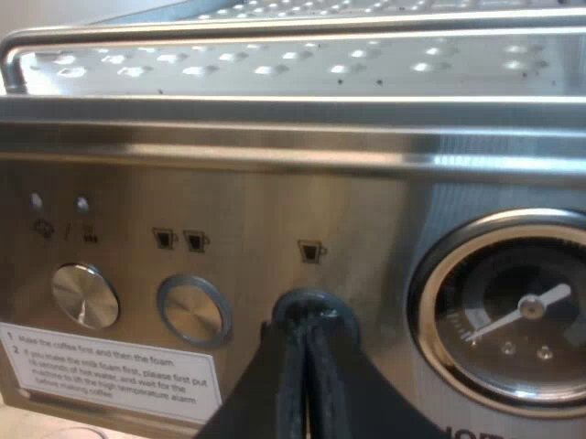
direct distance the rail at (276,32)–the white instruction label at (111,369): 9.8 cm
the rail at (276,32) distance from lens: 10.3 cm
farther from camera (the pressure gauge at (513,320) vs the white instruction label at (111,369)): The white instruction label
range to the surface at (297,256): 11.5 cm
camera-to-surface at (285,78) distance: 11.7 cm
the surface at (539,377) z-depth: 11.2 cm
